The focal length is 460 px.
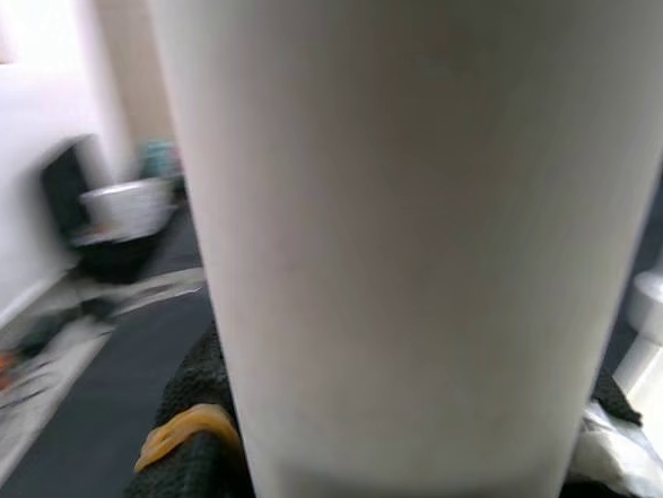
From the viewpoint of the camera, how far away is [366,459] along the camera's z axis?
62 millimetres

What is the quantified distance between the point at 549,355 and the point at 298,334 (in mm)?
31

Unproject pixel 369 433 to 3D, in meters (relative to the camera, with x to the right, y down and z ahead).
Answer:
(0.005, 0.024, 0.060)

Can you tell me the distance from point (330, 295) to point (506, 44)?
1.21 inches

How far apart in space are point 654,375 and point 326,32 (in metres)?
0.357

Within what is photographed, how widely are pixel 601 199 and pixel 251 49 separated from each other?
0.128 ft

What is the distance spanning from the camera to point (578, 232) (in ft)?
0.160

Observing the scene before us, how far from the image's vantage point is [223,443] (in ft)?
0.209

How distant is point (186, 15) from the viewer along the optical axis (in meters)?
0.045

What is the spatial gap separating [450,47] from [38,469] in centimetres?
31.7

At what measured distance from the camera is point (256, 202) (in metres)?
0.050

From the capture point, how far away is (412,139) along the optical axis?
1.72 inches

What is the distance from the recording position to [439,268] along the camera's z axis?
4.9 cm

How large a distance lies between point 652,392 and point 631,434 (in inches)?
11.33

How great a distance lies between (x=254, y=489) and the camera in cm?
6.7

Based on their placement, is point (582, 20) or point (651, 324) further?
point (651, 324)

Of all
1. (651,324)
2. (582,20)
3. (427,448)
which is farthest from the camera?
(651,324)

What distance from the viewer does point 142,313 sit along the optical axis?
1.259 feet

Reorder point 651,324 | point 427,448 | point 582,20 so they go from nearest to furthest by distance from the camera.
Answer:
point 582,20, point 427,448, point 651,324

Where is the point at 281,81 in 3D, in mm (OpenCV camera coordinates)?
(-5, -16, 44)

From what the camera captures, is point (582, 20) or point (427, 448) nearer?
point (582, 20)

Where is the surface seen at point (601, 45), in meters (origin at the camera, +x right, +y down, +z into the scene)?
(0.025, -0.019, 0.041)
